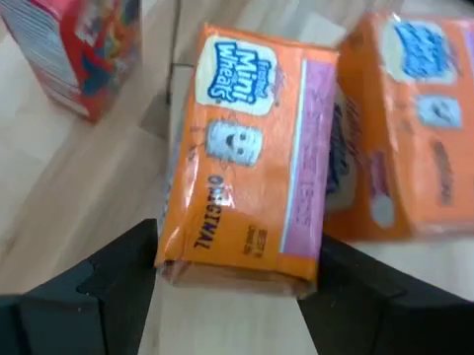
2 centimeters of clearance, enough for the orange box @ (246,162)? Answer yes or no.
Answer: No
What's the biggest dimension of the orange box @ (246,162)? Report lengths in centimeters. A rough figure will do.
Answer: 7
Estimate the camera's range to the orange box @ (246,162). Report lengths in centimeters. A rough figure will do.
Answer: 8
